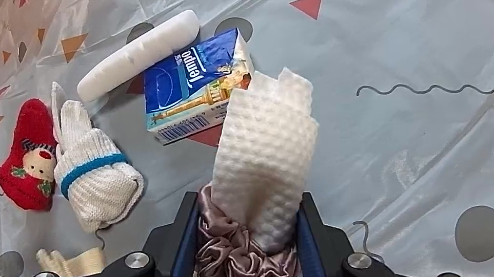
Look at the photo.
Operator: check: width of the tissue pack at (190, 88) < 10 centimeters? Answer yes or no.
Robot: yes
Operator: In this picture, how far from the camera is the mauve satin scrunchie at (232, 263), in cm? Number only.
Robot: 8.8
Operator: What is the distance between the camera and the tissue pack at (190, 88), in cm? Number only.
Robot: 19.1
